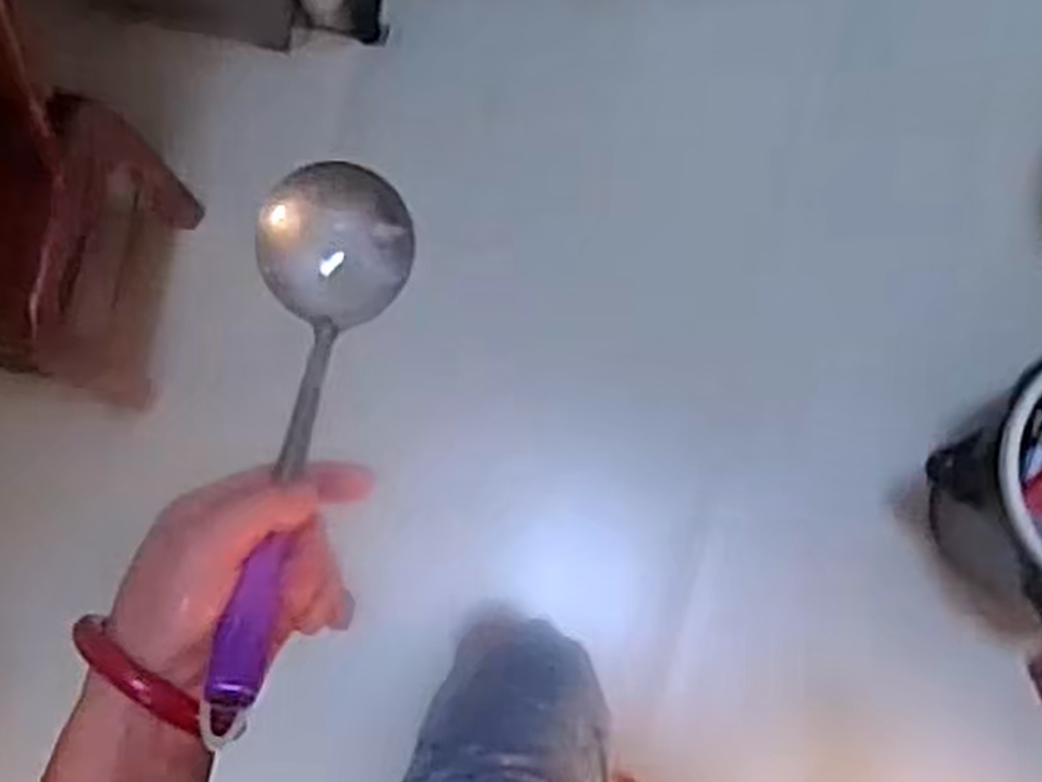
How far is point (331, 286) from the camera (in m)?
0.423
